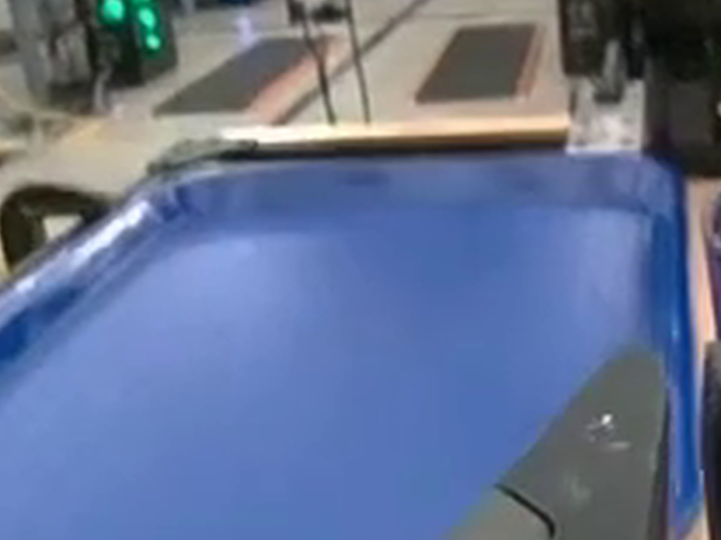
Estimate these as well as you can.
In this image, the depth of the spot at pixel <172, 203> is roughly 77.8 cm.
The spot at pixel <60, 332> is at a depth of 63.4 cm.
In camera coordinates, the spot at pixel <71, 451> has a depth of 50.9 cm.
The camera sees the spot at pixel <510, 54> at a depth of 463.3 cm.
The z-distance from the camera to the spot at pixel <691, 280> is 54.0 cm.
